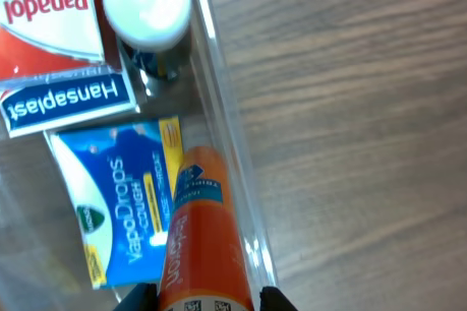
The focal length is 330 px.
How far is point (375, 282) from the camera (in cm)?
29.0
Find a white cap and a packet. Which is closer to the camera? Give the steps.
White cap: at (149, 21), depth ≈ 11.1 cm
Packet: at (119, 161), depth ≈ 21.0 cm
Compare the depths: 11.1 < 21.0
Closer to the camera: white cap
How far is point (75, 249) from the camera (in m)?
0.264
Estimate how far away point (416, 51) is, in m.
0.229
